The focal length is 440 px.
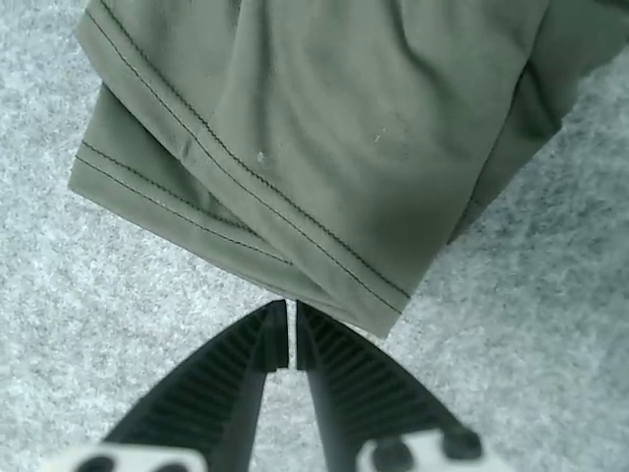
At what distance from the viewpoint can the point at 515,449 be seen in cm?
17.3

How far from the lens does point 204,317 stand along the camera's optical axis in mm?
188

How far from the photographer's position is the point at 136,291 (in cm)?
19.1

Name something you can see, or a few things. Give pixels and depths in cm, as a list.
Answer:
- olive shirt (324,127): 16.1 cm

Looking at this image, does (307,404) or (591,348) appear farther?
(307,404)

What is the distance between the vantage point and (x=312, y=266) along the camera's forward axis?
6.66 inches

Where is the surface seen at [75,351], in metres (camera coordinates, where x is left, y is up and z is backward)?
(0.107, -0.051, -0.201)

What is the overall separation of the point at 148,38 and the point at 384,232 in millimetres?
112

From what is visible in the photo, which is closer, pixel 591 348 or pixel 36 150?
pixel 591 348

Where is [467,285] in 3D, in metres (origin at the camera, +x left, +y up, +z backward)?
(-0.058, -0.018, -0.167)

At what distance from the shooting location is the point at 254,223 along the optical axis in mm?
171

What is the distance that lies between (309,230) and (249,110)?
5.0 centimetres

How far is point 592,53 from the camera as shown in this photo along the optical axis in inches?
5.27

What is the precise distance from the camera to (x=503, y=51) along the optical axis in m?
0.142

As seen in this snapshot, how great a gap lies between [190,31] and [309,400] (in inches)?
5.95

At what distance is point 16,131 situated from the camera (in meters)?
0.188

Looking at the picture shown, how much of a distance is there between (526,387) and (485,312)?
0.033 meters

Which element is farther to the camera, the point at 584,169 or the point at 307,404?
the point at 307,404
